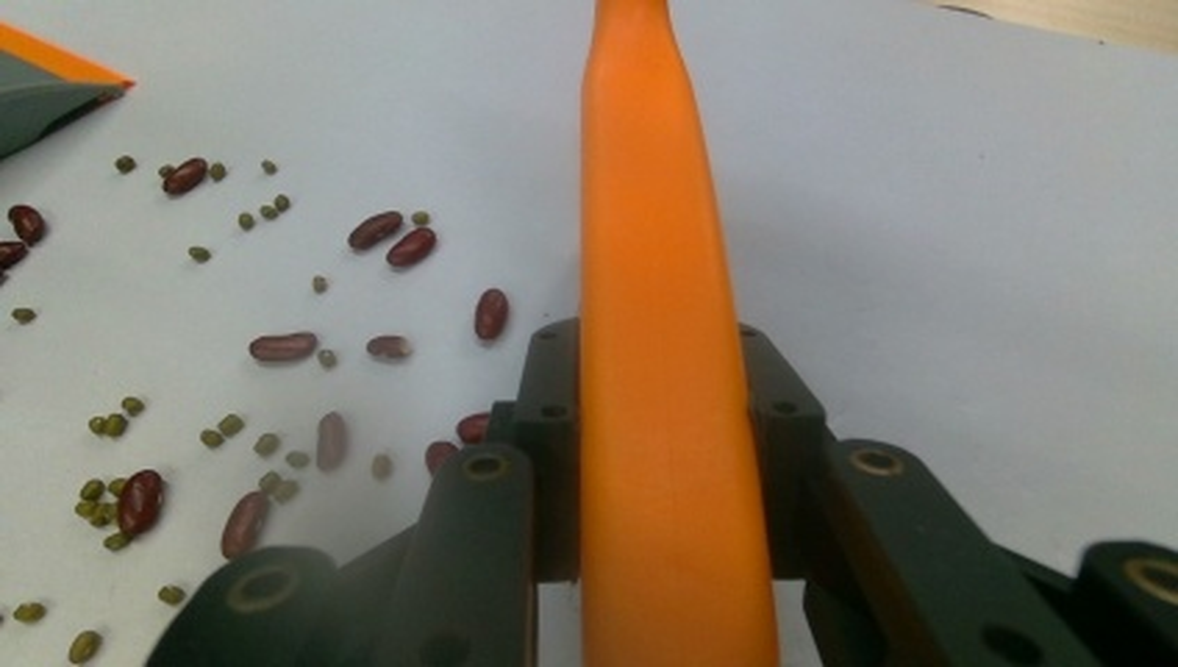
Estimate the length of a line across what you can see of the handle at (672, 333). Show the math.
Actual size ≈ 2.1 cm
Edge pixels: (582, 333), (737, 333)
Apparent size = 737 − 582 = 155 px
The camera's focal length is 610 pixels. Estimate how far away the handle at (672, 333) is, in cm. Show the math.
Depth = focal length × actual size ÷ apparent size = 610 × 2.1 ÷ 155 = 8.3 cm
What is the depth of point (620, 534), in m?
0.070
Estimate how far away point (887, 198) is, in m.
0.188
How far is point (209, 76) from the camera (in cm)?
23.9
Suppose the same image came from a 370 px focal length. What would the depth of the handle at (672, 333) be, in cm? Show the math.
Depth = focal length × actual size ÷ apparent size = 370 × 2.1 ÷ 155 = 5.0 cm
